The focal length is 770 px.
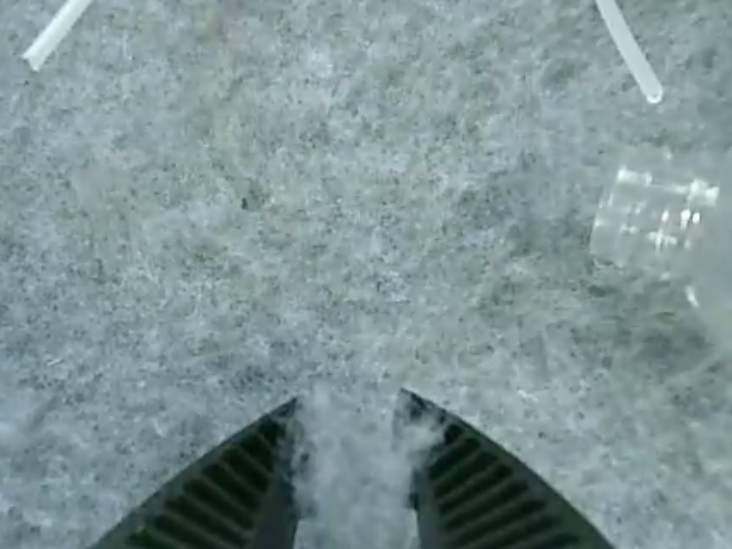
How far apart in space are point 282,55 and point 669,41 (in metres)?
0.073

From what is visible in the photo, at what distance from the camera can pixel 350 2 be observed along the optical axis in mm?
155

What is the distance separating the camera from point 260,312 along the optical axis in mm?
147

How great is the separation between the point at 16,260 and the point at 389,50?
0.086 metres

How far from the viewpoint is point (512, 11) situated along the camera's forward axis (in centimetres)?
15.0

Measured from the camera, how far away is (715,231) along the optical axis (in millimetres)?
138

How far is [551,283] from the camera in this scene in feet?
0.460

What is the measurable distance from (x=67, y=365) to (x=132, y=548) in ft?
0.213

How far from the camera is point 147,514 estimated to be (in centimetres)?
10.0

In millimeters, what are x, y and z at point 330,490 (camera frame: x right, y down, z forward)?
(-6, 39, 137)

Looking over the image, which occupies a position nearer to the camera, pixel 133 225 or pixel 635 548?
pixel 635 548

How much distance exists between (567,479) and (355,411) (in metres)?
0.039

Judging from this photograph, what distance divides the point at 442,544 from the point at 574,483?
0.143 feet

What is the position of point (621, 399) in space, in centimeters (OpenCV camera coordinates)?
(4.5, 2.2, 13.5)

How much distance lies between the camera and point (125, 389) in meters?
0.148

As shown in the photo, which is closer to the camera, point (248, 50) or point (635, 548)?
point (635, 548)

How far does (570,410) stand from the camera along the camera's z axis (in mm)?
136

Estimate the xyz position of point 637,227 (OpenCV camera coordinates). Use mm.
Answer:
(49, -8, 140)

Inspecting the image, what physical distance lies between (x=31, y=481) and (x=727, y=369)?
5.10 inches

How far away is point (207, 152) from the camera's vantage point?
0.504ft
